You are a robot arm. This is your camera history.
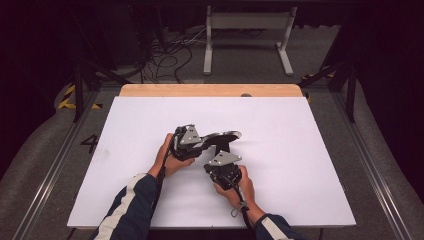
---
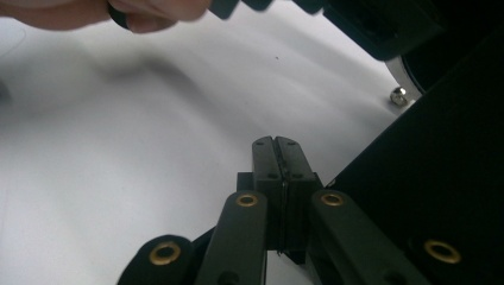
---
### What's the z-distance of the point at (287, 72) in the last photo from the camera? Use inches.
6.8

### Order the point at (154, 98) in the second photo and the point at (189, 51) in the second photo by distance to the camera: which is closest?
point at (154, 98) in the second photo

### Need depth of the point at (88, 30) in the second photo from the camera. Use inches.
7.7

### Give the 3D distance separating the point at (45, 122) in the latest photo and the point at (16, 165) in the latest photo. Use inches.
1.1

